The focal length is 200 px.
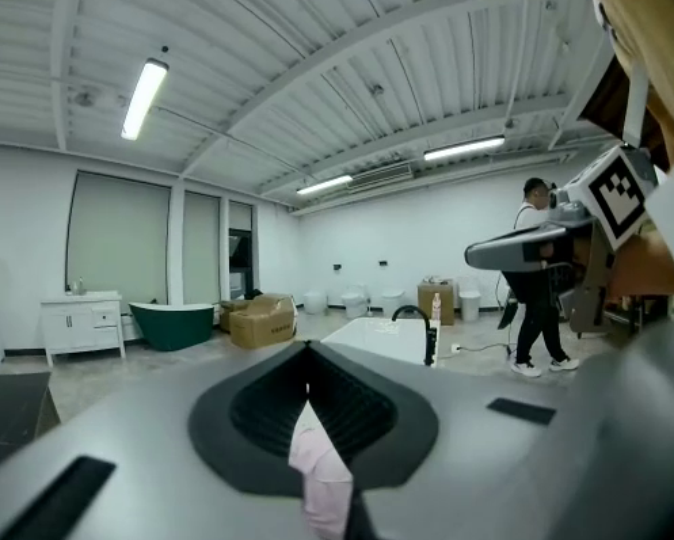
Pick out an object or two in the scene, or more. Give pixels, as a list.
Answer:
- far-off pink cloth [319, 475]

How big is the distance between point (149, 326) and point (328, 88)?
11.572 ft

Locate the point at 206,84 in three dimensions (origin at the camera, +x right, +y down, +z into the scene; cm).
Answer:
(-119.7, -177.3, 124.1)

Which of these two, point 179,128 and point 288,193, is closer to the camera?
point 179,128

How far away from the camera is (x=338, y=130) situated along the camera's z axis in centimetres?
244.0

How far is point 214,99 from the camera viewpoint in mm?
1462

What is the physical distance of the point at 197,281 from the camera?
3154 millimetres

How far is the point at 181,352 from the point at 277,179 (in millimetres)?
3427

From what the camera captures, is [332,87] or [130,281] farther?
[130,281]

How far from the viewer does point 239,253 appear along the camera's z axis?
4.085 meters

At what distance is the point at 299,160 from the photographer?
315.1cm

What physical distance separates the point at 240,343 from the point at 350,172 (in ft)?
11.642

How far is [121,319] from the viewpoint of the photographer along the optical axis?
76.57 inches

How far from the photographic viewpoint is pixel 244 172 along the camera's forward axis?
10.604ft

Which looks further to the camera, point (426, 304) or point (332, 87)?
point (426, 304)

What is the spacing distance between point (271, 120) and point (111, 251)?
294.6 cm

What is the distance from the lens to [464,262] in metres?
3.751

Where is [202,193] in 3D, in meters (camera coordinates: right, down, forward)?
(-2.475, -1.398, 3.124)
